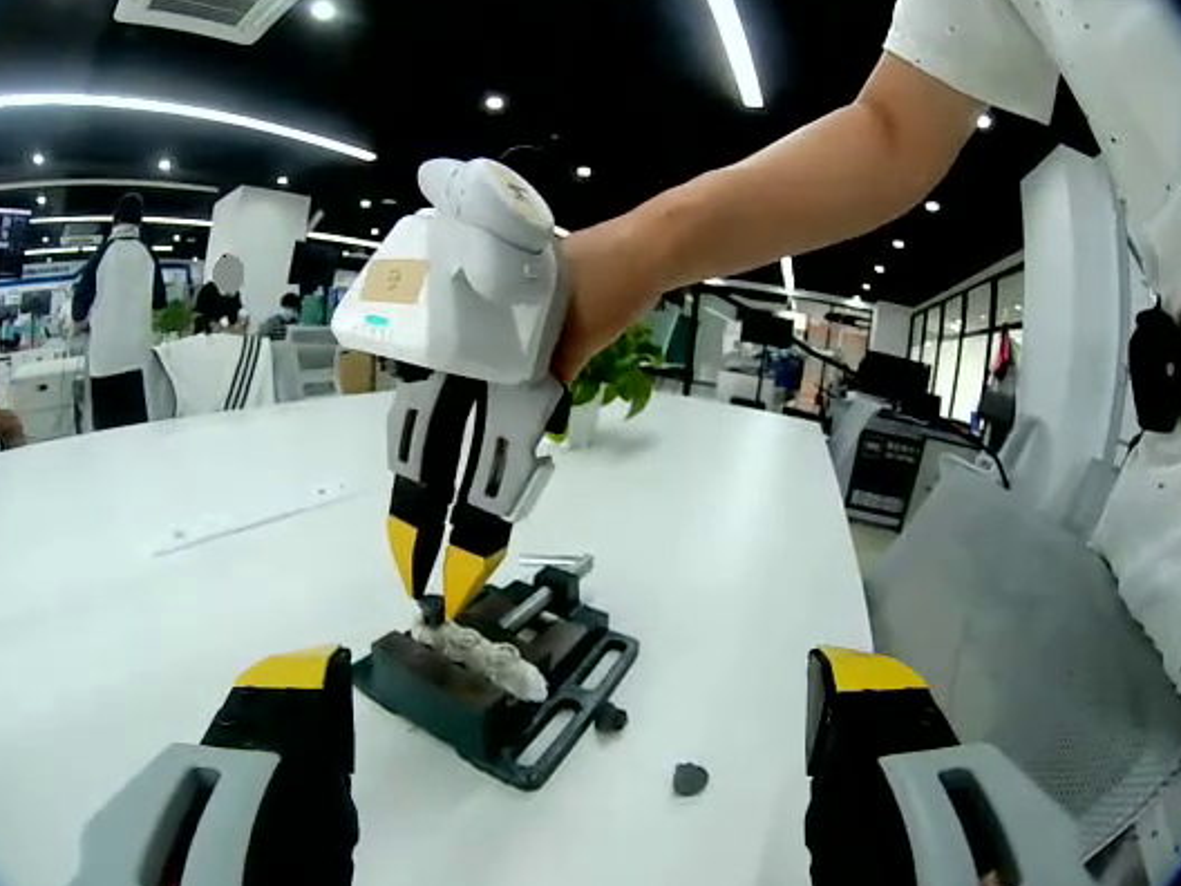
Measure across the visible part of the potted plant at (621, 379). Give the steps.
Real span ≈ 23.5 cm
Edge pixels: (566, 435), (656, 345)
Span in pixels = √((656 − 566)² + (435 − 345)²) = 127 px
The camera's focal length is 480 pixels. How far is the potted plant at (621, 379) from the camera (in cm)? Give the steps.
Distance from the camera = focal length × real span / span in pixels = 480 × 23.5 / 127 = 88.8 cm
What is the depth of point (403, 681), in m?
0.216
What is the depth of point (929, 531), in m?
0.362
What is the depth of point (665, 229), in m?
0.198
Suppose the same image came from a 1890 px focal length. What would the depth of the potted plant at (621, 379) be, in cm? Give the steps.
Distance from the camera = focal length × real span / span in pixels = 1890 × 23.5 / 127 = 349.7 cm
